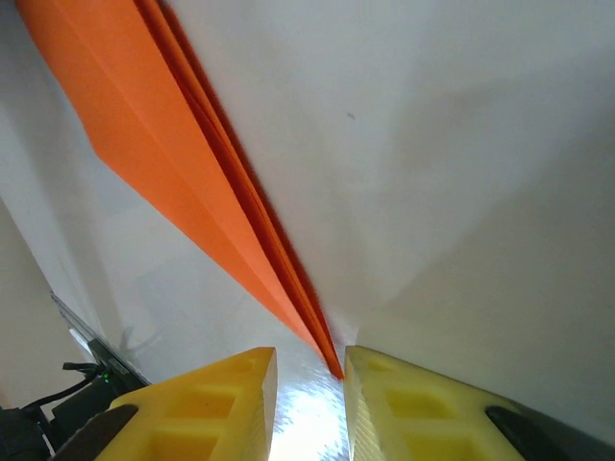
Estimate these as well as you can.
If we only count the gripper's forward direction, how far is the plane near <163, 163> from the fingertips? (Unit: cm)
4.5
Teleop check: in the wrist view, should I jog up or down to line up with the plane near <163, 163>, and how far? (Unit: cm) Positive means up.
3.8
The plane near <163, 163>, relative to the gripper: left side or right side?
left
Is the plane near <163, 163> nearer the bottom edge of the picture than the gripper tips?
no
